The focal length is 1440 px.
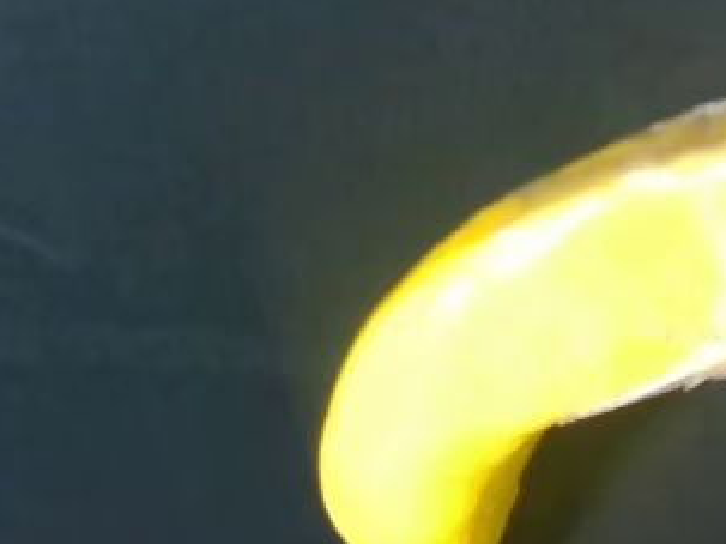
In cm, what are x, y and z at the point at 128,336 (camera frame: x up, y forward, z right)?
(-1.3, 29.8, -4.9)

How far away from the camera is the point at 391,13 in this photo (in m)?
0.24

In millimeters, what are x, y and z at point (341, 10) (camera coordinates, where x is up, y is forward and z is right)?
(45, 246, -4)

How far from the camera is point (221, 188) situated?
0.896ft

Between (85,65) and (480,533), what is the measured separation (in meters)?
0.12

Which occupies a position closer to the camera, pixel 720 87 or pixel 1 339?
pixel 720 87

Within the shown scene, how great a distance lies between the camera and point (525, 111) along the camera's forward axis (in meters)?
0.24

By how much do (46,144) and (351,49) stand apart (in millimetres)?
76

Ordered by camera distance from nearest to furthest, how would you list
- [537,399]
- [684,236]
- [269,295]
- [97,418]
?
[684,236] < [537,399] < [269,295] < [97,418]

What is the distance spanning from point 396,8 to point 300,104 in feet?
0.09

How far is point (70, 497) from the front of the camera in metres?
0.32

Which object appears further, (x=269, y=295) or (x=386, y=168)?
(x=269, y=295)

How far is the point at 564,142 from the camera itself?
0.24m

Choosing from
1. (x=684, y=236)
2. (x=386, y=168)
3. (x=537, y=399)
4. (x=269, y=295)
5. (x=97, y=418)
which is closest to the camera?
(x=684, y=236)

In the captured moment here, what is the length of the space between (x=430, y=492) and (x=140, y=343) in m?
0.09

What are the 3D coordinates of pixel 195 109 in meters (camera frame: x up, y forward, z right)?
(0.031, 0.269, -0.031)

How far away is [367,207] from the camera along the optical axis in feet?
0.85

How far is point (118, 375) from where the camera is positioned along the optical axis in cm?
30.3

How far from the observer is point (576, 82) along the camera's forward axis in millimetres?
231

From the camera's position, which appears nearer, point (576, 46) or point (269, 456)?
point (576, 46)

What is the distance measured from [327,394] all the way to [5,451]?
3.43 inches

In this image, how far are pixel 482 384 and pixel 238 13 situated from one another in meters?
0.08

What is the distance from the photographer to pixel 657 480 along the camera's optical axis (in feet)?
0.83
